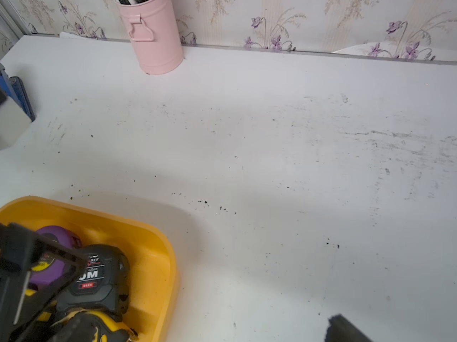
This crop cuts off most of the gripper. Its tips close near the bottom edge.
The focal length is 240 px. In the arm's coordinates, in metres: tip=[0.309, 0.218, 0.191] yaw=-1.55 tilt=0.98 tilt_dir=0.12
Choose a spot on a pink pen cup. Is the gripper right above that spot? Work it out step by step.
Pink pen cup: pixel (149, 19)
Spot straight below the gripper: (229, 334)
Offset right in the picture ≈ -0.108 m
Offset up in the picture ≈ 0.416 m
Picture right, in the arm's axes = (cos(yaw), sin(yaw)) = (cos(-1.55), sin(-1.55)) = (0.021, -1.000)
Picture up, in the arm's axes = (-sin(yaw), cos(yaw)) = (1.000, 0.021)
Move = offset right × picture right + offset up × picture up = -0.108 × (0.021, -1.000) + 0.416 × (1.000, 0.021) = (0.414, 0.117) m
Target = tip + move = (0.309, 0.218) + (0.414, 0.117) = (0.723, 0.335) m
Length of the move = √(0.414² + 0.117²) = 0.430 m
Lined up (within 0.02 m)? 0.430 ≥ 0.02, so no
